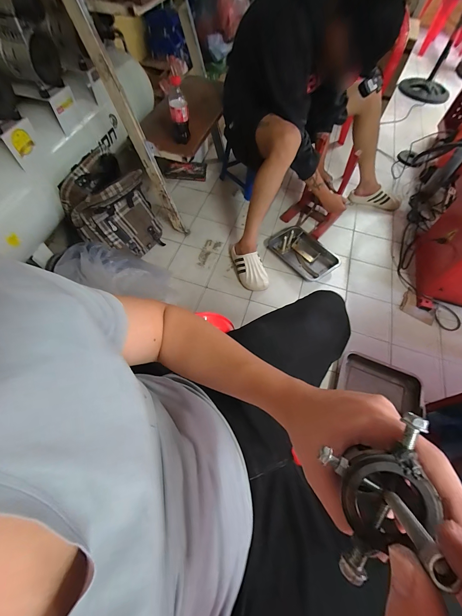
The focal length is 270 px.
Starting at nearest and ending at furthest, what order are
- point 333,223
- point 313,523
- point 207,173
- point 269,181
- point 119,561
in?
point 119,561 → point 313,523 → point 269,181 → point 333,223 → point 207,173

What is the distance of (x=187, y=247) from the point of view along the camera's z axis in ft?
4.145

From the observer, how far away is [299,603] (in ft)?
1.047

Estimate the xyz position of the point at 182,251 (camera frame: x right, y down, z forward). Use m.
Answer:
(-0.223, -0.257, 1.247)

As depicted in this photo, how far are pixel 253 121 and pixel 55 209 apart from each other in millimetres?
923

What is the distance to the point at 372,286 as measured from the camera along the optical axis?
1222 millimetres

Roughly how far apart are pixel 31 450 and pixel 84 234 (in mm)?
1026

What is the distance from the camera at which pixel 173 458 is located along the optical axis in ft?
0.899

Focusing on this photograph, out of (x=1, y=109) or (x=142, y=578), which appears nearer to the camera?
(x=142, y=578)

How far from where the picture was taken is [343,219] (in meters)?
1.390

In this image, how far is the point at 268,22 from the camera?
0.940 meters

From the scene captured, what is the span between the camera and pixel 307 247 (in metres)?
1.296

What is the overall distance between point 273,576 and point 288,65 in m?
1.422

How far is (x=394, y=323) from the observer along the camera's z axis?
3.684 feet

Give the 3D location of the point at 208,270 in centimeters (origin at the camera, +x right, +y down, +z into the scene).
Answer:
(-9.8, -16.9, 121.5)

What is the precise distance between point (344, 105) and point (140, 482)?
4.523 ft

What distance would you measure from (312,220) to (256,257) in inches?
17.10

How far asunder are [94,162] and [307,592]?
3.934ft

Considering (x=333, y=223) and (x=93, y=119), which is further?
(x=333, y=223)

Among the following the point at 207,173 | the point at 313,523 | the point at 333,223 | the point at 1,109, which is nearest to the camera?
the point at 313,523

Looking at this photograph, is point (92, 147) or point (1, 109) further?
point (92, 147)

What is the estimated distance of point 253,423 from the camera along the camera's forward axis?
42.2cm

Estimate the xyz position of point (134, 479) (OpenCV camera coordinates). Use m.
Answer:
(-0.069, 0.121, 0.193)
